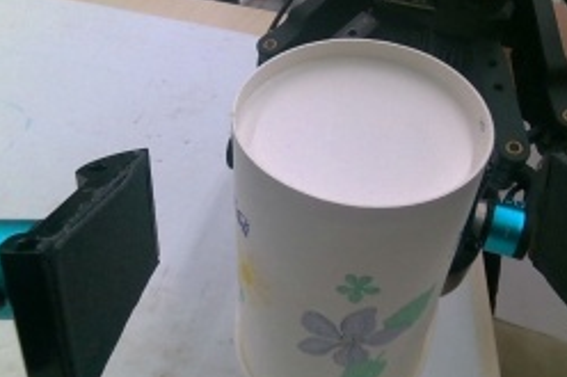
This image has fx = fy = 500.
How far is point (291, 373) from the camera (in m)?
0.131
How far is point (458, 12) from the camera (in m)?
0.172
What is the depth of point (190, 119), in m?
0.374
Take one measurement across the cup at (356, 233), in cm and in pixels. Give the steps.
Real size: about 5.0 cm
Edges: (236, 233), (460, 233)
Size in pixels = 460 - 236 = 224 px
